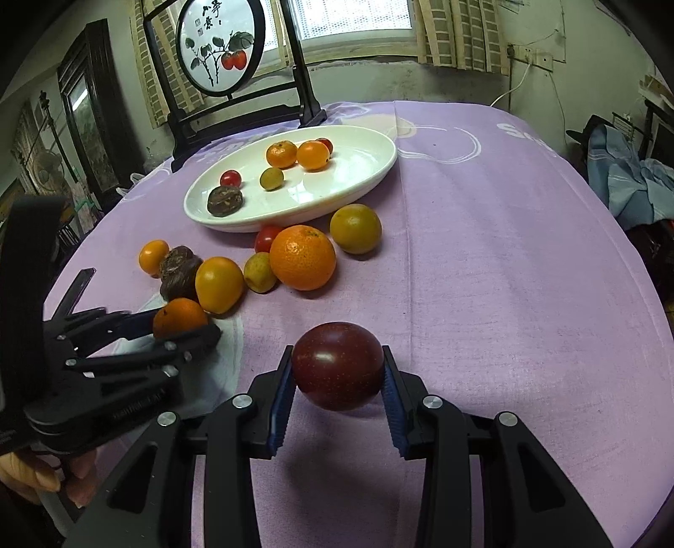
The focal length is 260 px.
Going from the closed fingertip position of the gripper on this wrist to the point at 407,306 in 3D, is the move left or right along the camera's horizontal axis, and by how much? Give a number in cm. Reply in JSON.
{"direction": "right", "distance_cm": 4.3}

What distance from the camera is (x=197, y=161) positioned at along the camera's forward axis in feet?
1.485

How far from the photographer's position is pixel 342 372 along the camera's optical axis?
0.309 ft

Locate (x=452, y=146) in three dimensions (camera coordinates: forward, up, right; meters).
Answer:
(0.290, 0.191, 0.155)

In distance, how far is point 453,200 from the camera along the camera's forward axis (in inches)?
8.53

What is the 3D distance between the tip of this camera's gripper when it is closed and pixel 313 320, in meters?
0.045

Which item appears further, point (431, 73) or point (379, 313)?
point (431, 73)

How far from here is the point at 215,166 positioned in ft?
1.042

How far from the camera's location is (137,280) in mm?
235

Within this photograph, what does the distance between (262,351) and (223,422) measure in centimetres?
9.5

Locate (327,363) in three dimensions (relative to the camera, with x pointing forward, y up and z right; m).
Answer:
(0.095, -0.029, -0.004)

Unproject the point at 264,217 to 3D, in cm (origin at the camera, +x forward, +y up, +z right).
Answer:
(19.1, 5.5, -5.7)

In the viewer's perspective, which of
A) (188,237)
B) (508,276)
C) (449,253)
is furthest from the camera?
(188,237)

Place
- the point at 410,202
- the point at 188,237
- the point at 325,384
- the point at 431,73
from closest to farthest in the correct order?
the point at 325,384 → the point at 410,202 → the point at 188,237 → the point at 431,73

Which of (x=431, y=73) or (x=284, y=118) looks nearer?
(x=284, y=118)

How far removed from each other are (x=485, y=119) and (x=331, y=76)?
0.786 m

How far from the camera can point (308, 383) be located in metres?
0.097

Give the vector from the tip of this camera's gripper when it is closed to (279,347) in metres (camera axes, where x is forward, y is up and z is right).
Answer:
(0.028, -0.002, -0.038)

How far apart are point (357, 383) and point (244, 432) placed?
4.6 cm

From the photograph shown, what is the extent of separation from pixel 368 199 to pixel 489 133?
0.899 feet

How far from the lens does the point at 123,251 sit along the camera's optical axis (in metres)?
0.288

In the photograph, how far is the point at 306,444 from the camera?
0.383ft

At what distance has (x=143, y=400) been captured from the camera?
7.9 centimetres

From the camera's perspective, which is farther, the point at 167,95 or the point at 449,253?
the point at 167,95

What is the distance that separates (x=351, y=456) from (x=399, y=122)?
45.2 cm

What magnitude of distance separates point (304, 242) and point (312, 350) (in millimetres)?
83

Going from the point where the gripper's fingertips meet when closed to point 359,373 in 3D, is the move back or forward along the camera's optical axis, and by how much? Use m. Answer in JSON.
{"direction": "back", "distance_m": 0.034}
